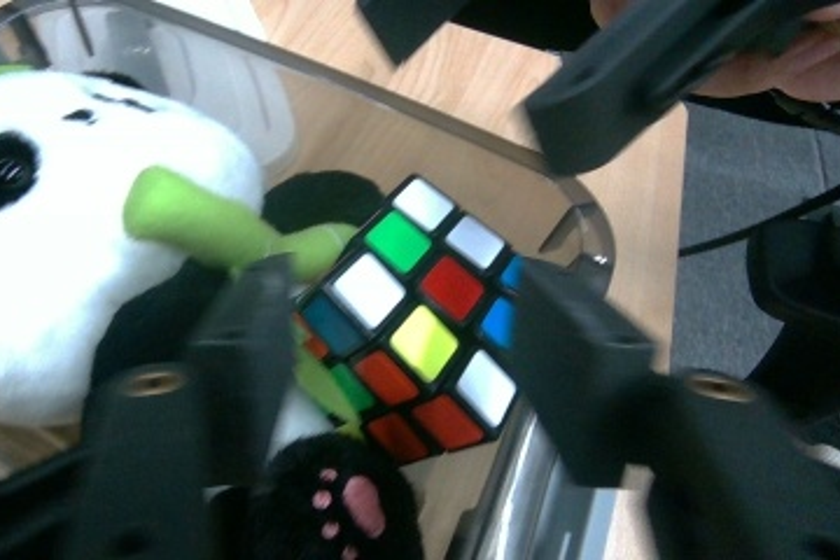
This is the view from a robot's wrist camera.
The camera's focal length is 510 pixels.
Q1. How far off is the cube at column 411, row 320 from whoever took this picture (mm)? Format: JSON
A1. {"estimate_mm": 124}

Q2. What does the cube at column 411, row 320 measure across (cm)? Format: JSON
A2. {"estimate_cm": 5.2}

